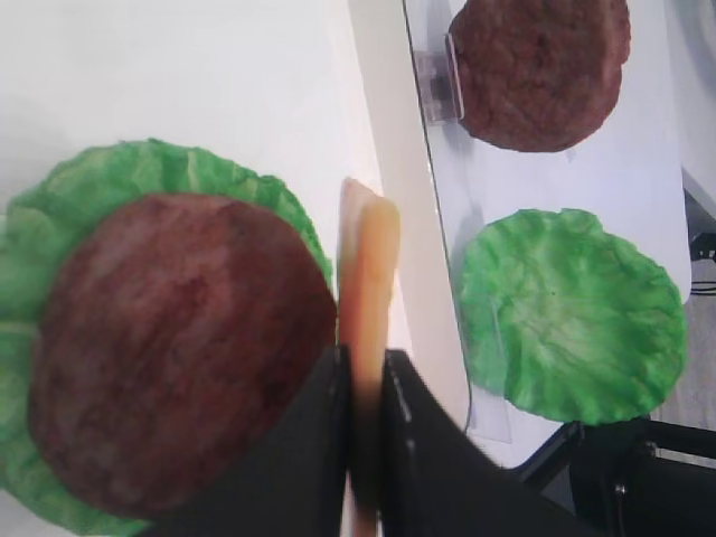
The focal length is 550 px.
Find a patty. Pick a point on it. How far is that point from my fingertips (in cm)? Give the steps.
Where the fingertips would meet: pixel (363, 370), depth ≈ 12.1 cm
Patty: pixel (540, 62), depth ≈ 25.8 cm
Forward = object depth - fingertip depth = 25.8 - 12.1 = 13.7 cm
Right of the fingertips ≈ 8.4 cm
Down from the fingertips ≈ -11.3 cm
Distance = √(forward² + right² + down²) = √(13.7² + 8.4² + (-11.3)²) = 19.6 cm
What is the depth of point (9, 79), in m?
0.159
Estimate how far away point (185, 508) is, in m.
0.063
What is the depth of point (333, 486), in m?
0.082
